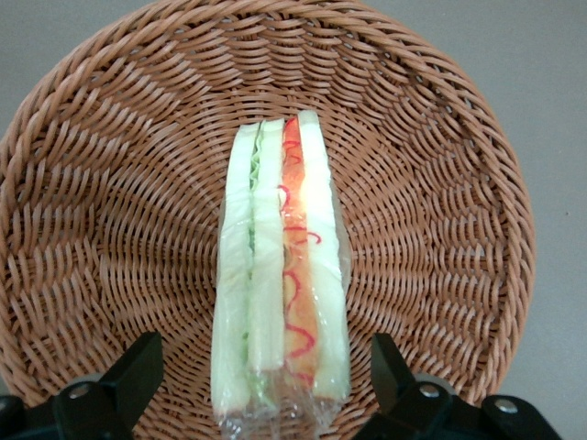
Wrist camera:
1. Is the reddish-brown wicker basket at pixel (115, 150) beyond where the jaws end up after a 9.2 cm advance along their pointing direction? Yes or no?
No
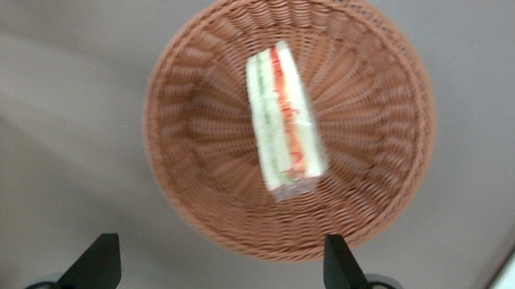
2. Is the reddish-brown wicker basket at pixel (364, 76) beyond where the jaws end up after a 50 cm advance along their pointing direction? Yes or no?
No
